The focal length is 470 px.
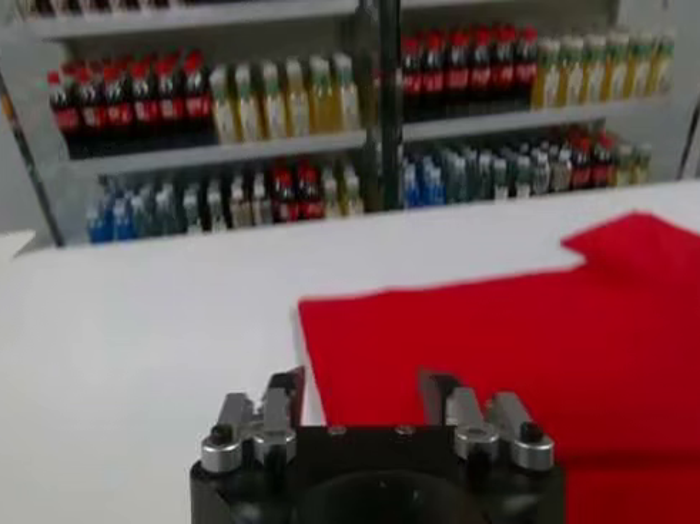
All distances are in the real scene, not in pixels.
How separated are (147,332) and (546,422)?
1.218 feet

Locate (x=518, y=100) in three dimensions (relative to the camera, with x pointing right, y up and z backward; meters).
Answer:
(0.522, 0.502, -1.486)

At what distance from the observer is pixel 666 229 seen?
587 millimetres

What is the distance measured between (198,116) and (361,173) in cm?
51.9

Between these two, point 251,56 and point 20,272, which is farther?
point 251,56

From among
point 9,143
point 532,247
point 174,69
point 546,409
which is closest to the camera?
point 546,409

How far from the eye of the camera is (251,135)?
137.0cm

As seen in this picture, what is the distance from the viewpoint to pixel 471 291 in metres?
0.497

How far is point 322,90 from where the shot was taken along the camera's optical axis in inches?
53.92

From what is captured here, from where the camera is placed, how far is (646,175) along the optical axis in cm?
162.5

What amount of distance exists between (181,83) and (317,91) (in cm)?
38.0

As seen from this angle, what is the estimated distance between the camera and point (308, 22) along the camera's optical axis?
1.542 meters

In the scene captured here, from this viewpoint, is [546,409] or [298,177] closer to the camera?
[546,409]

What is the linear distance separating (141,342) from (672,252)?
0.585 m

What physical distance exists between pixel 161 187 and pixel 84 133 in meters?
0.289

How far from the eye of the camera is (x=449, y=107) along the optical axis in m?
1.455

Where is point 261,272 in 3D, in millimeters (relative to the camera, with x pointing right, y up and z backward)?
(-106, -13, -559)

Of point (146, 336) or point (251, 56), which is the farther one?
point (251, 56)

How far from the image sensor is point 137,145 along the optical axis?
1.334 m

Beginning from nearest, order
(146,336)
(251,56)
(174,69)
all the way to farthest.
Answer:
1. (146,336)
2. (174,69)
3. (251,56)

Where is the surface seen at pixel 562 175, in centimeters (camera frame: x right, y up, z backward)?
(69.4, 28.1, -156.5)

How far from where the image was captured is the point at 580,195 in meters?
0.704

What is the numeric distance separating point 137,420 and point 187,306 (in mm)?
158
